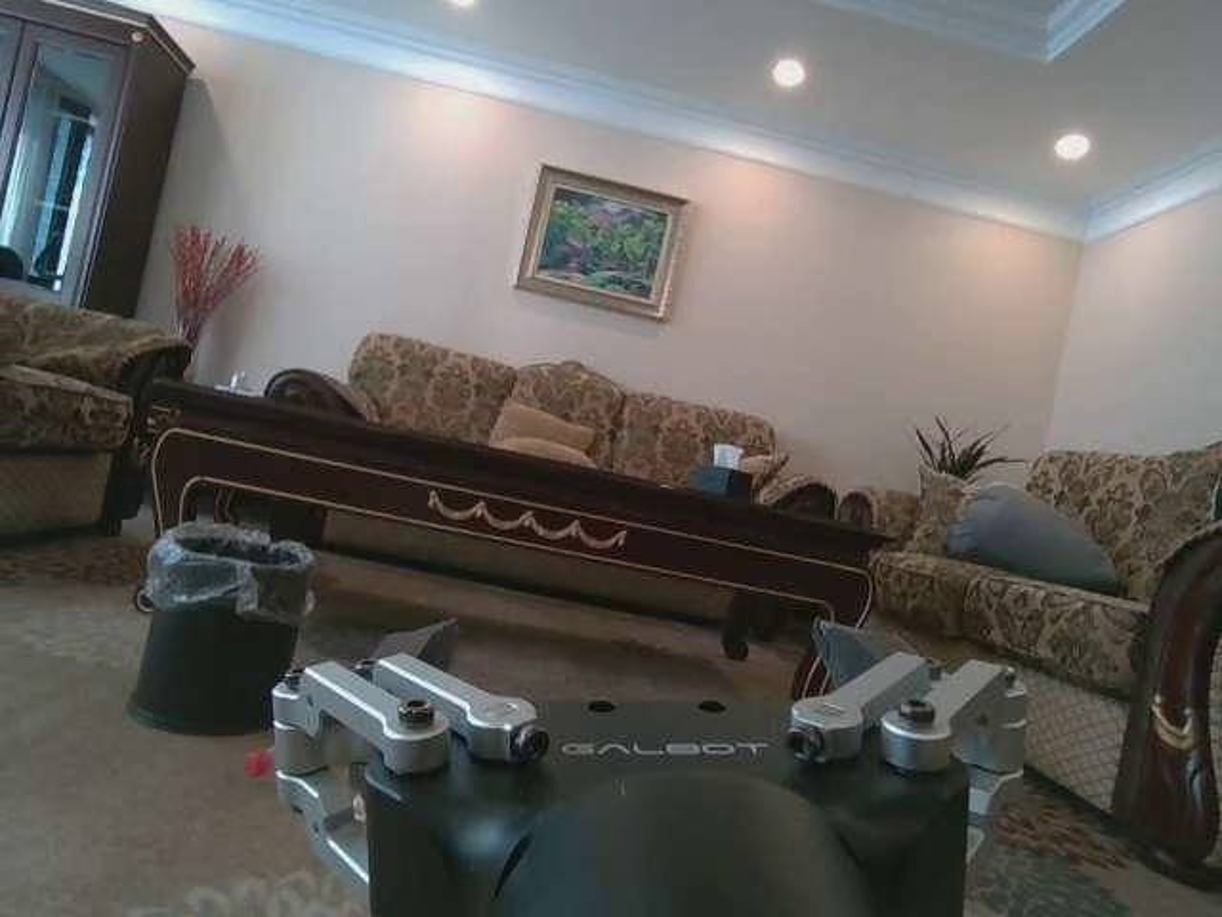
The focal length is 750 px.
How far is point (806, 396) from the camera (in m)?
4.007
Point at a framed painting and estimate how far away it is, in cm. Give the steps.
Location: (604, 239)
Opposite edges: (529, 226), (676, 259)
Span in the image = √((676 - 529)² + (259 - 226)²) = 151 px
Actual span ≈ 78.9 cm
Depth = focal length × actual span / span in the image = 750 × 78.9 / 151 = 391.9 cm
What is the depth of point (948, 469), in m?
3.764
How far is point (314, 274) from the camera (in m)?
3.806
